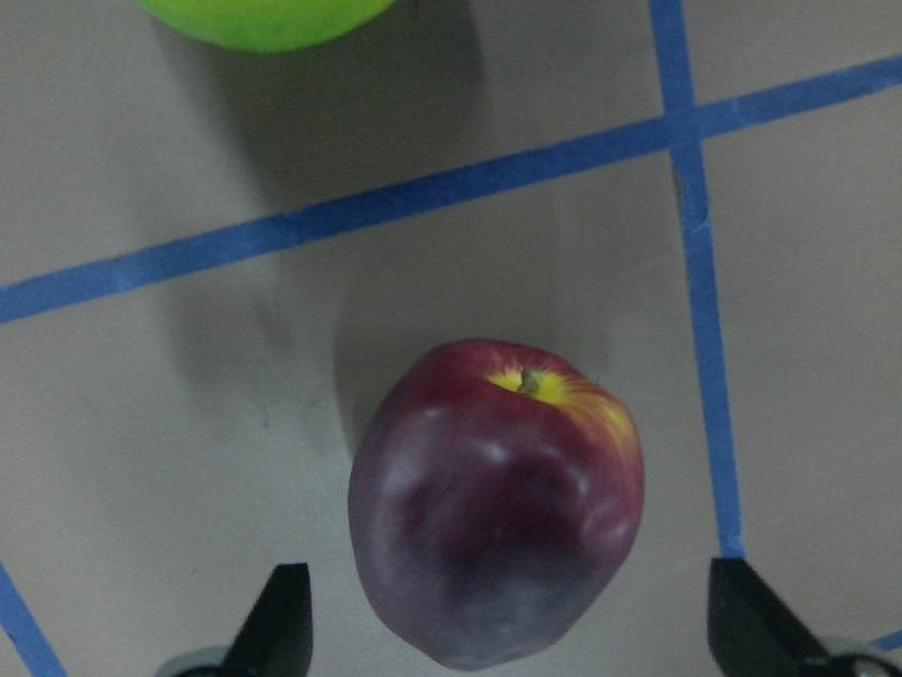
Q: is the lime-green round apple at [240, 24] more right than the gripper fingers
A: no
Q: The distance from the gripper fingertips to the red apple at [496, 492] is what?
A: 3 cm in a straight line.
